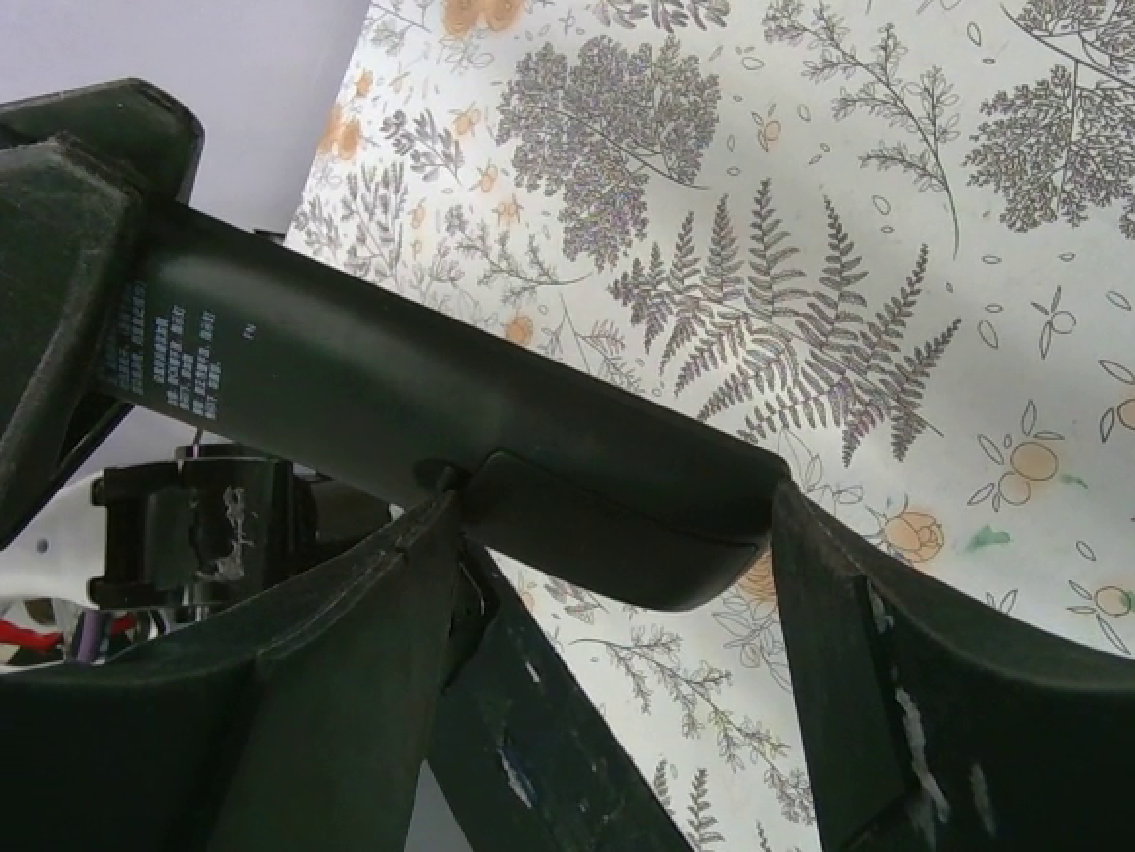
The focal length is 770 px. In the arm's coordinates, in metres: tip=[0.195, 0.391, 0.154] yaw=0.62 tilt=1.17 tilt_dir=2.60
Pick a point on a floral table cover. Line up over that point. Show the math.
Floral table cover: at (885, 202)
Where the gripper would land: (616, 509)
Offset right in the image ~ -0.002 m
Offset up in the image ~ 0.105 m
Image right, in the arm's axes = (cos(yaw), sin(yaw)) = (cos(0.62), sin(0.62)) = (0.814, 0.581)
Image up, in the arm's axes = (-sin(yaw), cos(yaw)) = (-0.581, 0.814)
Move = offset right * image right + offset up * image up = -0.002 * (0.814, 0.581) + 0.105 * (-0.581, 0.814) = (-0.063, 0.084) m
Goal = tip + move = (0.195, 0.391) + (-0.063, 0.084) = (0.132, 0.475) m
Distance to move = sqrt((-0.063)**2 + 0.084**2) = 0.105 m
Lined up before moving (within 0.02 m)? 0.105 >= 0.02, so no
